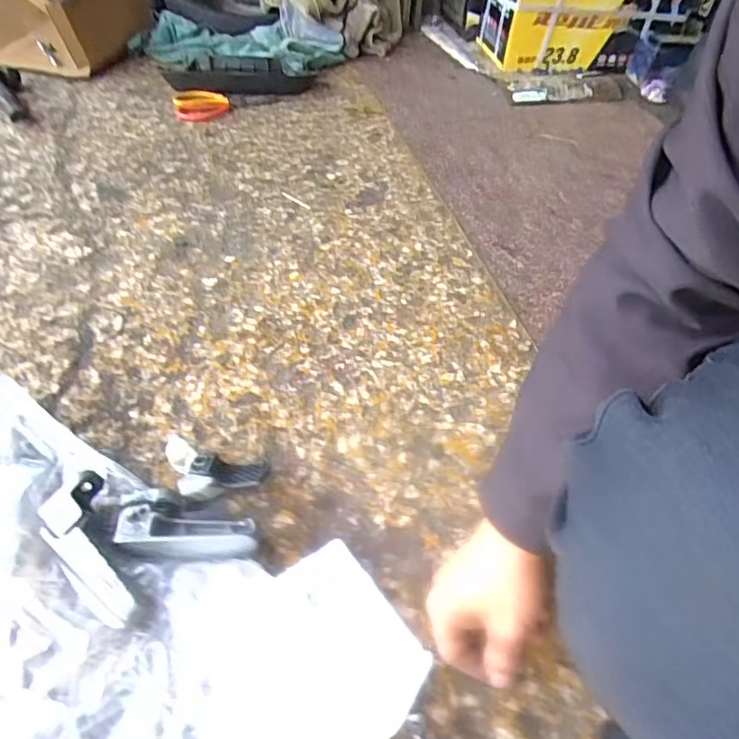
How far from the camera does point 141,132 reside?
102.2 cm

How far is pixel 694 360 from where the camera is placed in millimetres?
306

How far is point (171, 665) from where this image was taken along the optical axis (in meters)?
0.428

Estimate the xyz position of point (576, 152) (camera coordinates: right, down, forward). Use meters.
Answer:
(0.394, -0.413, 1.083)

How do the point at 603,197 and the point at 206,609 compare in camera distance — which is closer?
the point at 206,609

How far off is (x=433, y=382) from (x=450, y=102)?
81.8 centimetres

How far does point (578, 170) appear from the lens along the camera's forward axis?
1033mm

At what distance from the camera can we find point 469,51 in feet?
4.687

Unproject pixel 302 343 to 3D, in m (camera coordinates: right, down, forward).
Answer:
(-0.080, -0.031, 0.680)

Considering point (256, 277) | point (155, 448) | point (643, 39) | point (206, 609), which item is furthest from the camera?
point (643, 39)

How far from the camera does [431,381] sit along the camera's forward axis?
64.8 cm

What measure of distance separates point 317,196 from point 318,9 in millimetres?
596

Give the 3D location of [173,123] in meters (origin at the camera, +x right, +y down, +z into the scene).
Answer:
(-0.363, -0.456, 1.051)

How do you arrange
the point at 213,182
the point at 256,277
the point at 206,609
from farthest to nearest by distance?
1. the point at 213,182
2. the point at 256,277
3. the point at 206,609

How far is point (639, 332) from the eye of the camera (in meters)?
0.315

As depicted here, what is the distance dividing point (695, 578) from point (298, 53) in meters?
1.286

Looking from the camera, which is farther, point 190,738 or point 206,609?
point 206,609

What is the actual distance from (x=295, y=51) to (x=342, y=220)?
1.827 feet

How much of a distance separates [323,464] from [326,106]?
85.8cm

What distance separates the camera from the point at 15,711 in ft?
1.309

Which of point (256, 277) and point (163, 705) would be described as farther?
point (256, 277)

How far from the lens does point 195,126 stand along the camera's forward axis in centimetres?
104.6

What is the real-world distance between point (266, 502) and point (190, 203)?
54.1cm
